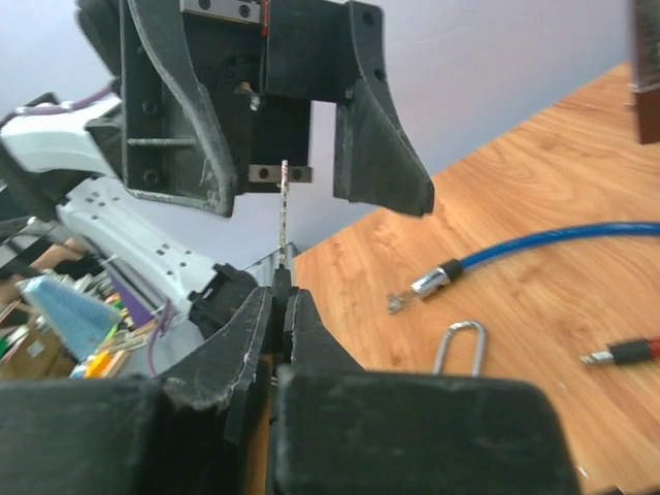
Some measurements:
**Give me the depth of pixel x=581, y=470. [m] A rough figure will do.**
0.32 meters

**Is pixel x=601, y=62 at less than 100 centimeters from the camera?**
yes

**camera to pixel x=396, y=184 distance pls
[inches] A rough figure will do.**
8 inches

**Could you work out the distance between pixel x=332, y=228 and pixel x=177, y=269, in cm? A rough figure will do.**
38 centimeters

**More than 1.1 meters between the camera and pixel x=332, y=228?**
no

